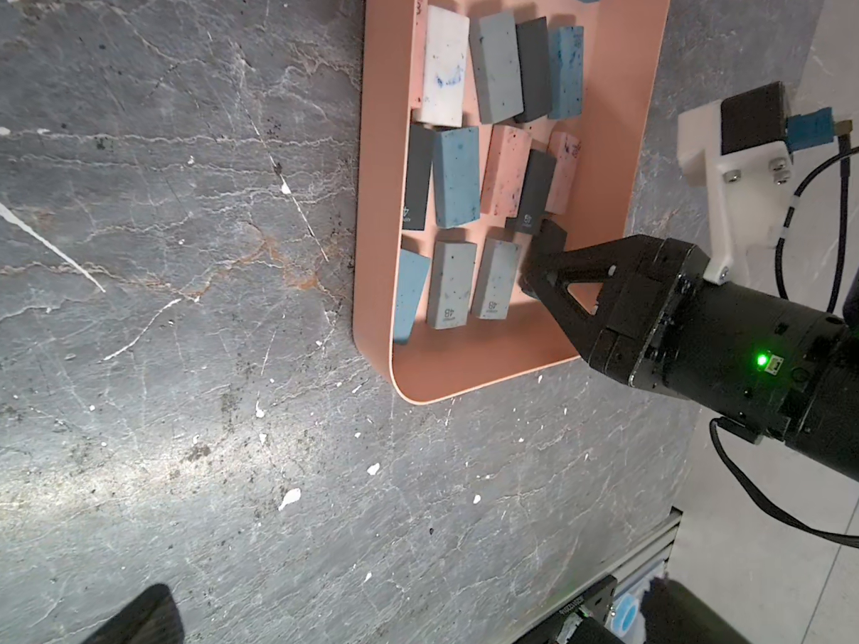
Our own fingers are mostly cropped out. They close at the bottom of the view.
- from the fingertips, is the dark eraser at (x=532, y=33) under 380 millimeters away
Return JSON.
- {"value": true}
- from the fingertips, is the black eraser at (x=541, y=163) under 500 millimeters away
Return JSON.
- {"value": true}
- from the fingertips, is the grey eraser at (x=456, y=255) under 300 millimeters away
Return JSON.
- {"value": true}
